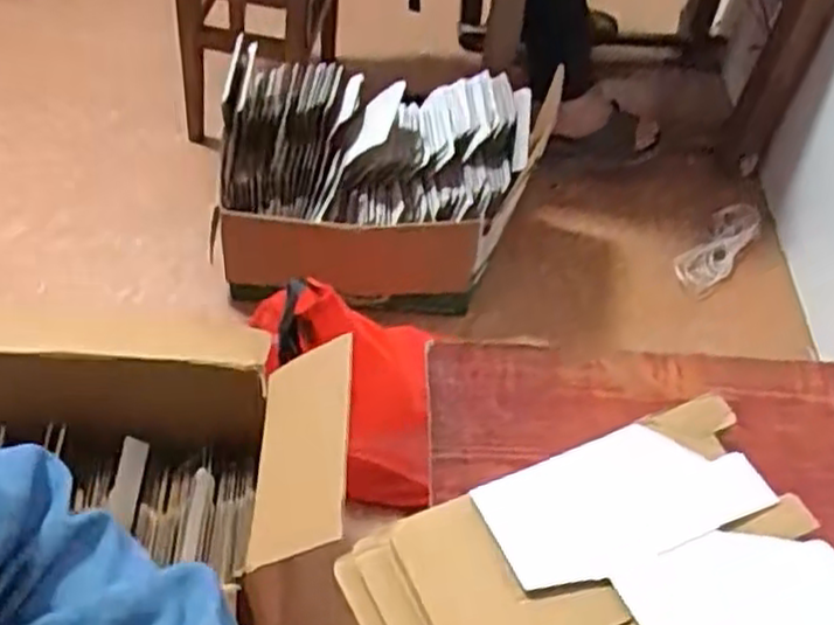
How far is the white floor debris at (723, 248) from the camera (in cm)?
142.2
